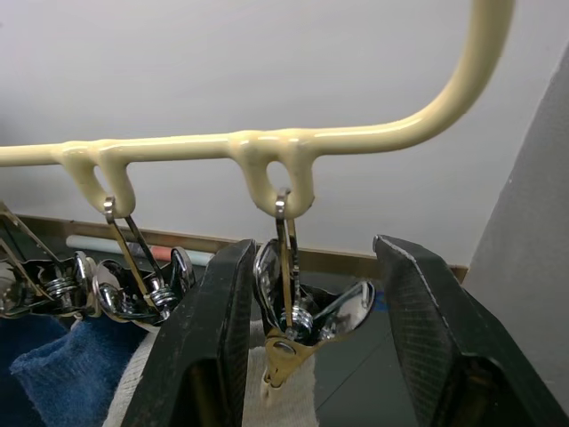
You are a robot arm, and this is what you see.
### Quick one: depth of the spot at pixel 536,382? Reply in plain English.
In camera coordinates, the spot at pixel 536,382 has a depth of 0.058 m.

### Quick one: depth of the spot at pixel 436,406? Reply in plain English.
In camera coordinates, the spot at pixel 436,406 has a depth of 0.067 m.

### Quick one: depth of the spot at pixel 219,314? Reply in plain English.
In camera coordinates, the spot at pixel 219,314 has a depth of 0.066 m.

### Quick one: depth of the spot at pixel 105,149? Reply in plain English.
In camera coordinates, the spot at pixel 105,149 has a depth of 0.094 m.

